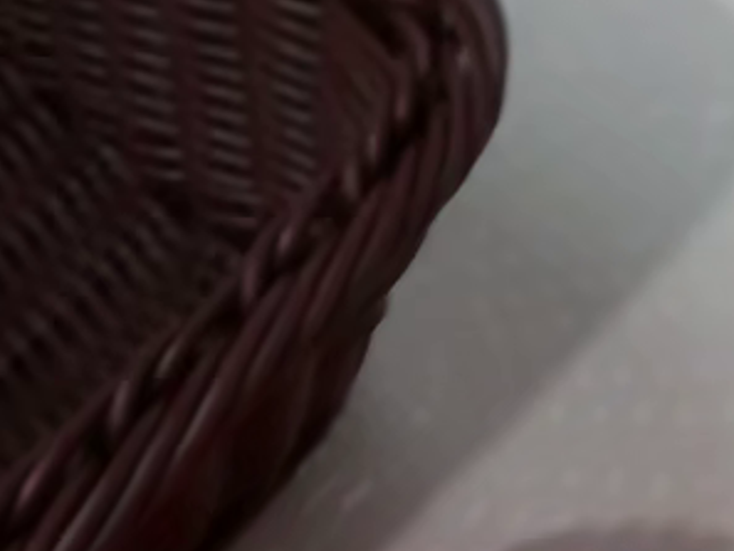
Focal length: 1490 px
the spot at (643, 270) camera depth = 41.0cm
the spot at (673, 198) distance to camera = 41.7cm
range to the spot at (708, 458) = 38.8cm
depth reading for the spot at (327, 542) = 38.8cm
